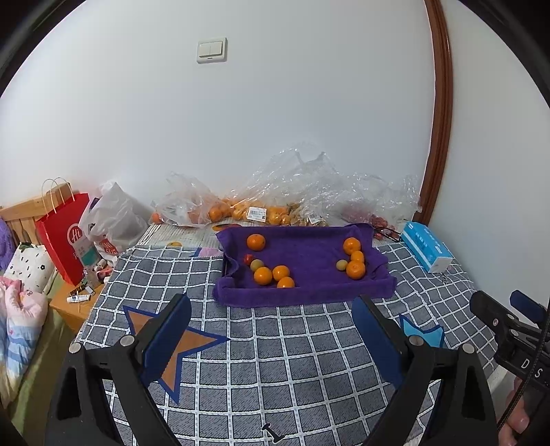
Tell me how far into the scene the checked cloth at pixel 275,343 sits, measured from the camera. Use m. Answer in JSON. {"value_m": 0.287}
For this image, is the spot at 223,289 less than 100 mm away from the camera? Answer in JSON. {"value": false}
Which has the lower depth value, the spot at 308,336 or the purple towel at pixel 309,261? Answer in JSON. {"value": "spot at 308,336"}
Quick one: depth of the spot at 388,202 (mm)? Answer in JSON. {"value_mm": 603}
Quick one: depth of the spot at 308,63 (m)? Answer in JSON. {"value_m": 0.449}
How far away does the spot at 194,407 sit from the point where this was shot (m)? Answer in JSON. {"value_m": 0.189}
